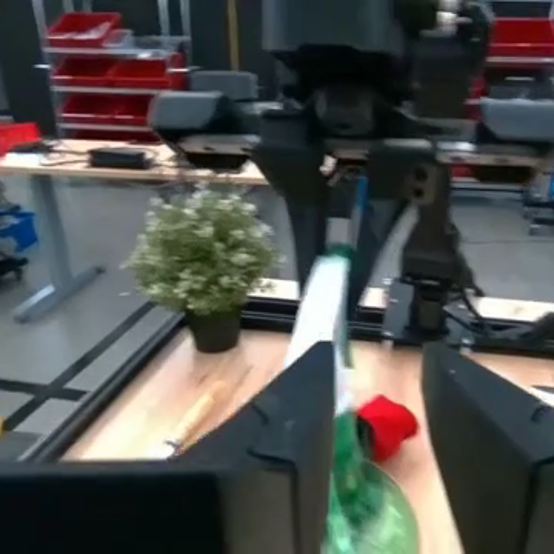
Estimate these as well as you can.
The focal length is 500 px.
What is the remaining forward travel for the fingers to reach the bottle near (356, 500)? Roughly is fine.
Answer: 3 in ahead.
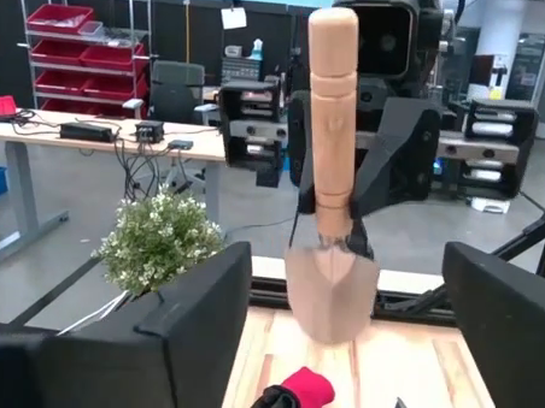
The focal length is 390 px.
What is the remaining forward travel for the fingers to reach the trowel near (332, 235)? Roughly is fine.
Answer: 2 in ahead.
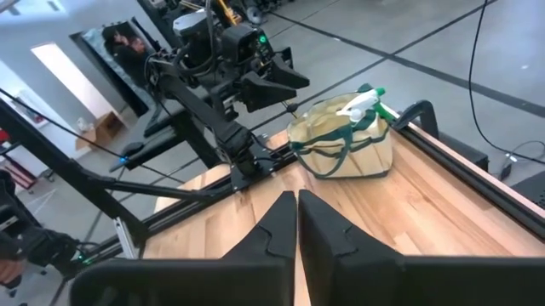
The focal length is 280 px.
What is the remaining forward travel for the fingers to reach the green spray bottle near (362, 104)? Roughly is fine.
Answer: 16 in ahead.
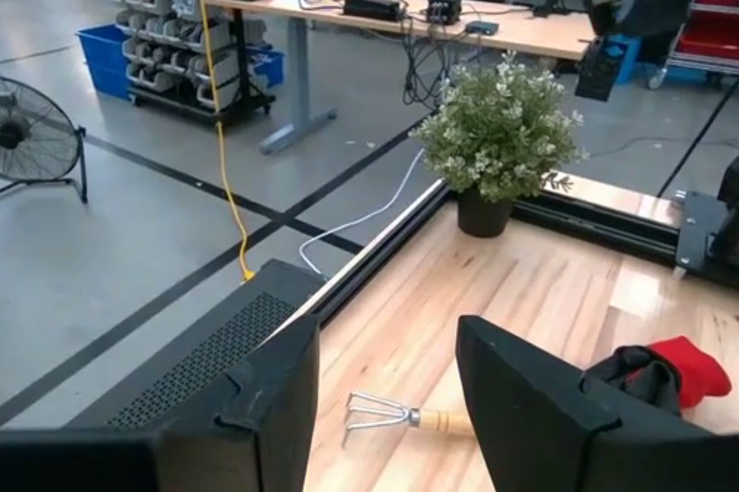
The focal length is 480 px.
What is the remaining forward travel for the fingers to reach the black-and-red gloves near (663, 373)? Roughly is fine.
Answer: 10 in ahead.
